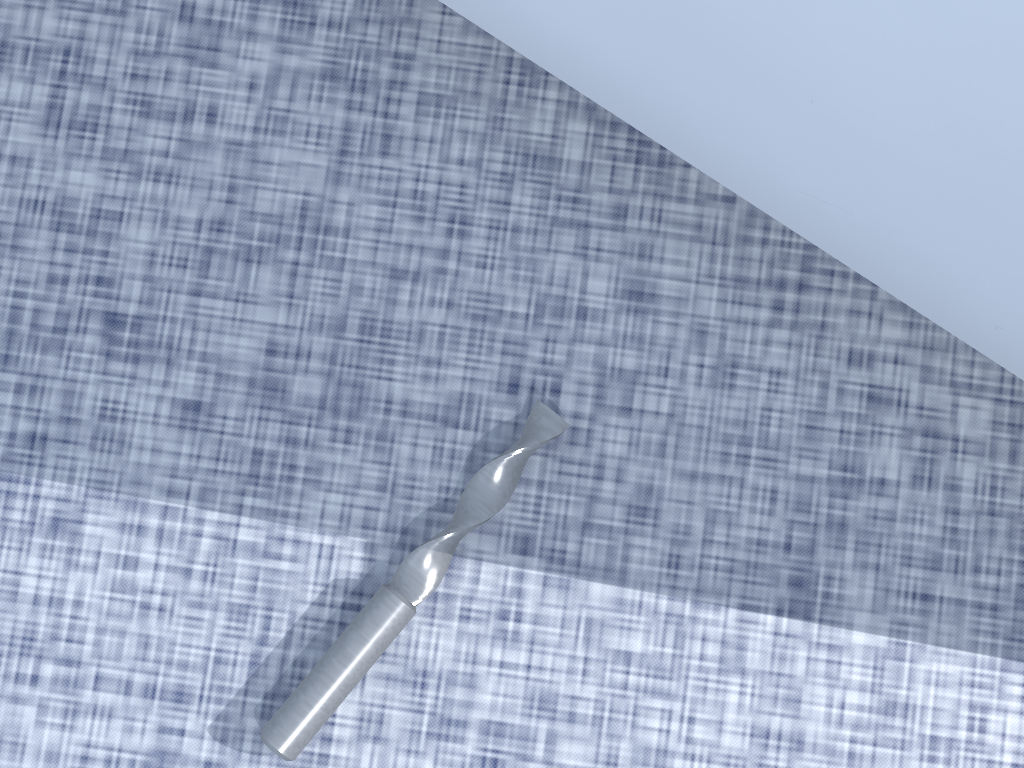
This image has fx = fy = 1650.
[INFO] the point at (1004, 283) depth from viewpoint: 0.311 m
[INFO] measured depth of the point at (812, 190): 0.329 m
[INFO] the point at (618, 585) observed depth: 0.346 m
[INFO] the point at (479, 22) depth estimate: 0.362 m
[INFO] the point at (175, 392) depth estimate: 0.352 m
[INFO] the point at (337, 648) observed depth: 0.336 m
[INFO] the point at (561, 71) distance to camera: 0.358 m
